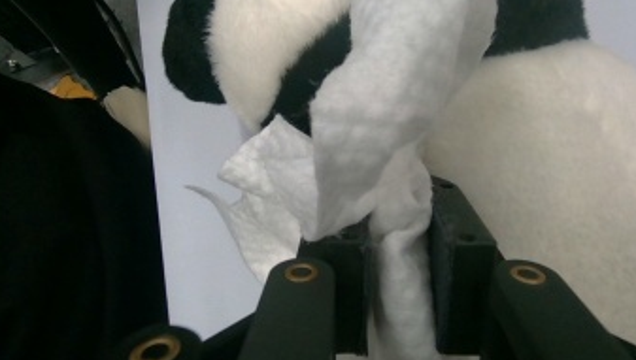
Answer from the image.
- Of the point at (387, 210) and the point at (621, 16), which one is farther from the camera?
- The point at (621, 16) is more distant.
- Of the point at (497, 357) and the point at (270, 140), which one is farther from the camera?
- The point at (270, 140) is more distant.
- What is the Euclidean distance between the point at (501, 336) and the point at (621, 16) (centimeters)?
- About 24.5 cm apart.
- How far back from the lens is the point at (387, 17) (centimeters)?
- Roughly 6.9 cm.
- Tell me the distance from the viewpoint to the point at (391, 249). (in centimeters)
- Roughly 8.2 cm from the viewpoint.
